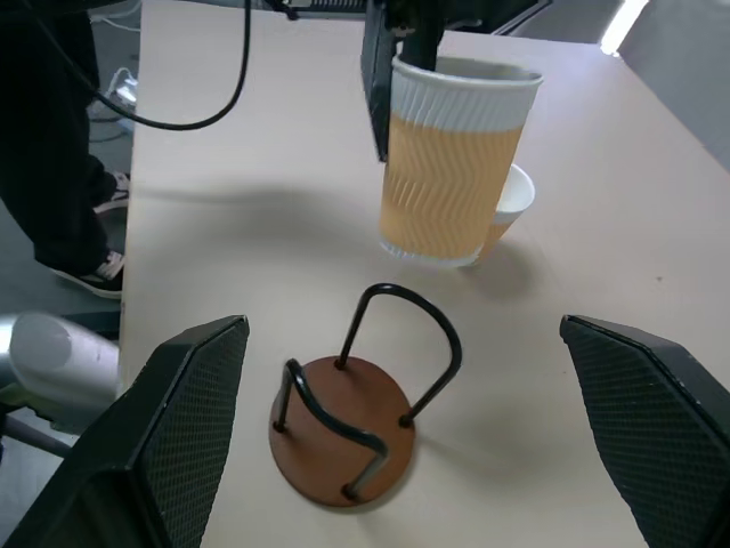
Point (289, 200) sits 437 mm from the camera.
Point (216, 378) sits 83 mm from the camera.
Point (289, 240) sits 410 mm from the camera.
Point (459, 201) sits 207 mm from the camera.
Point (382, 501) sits 297 mm from the camera.
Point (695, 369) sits 72 mm from the camera.
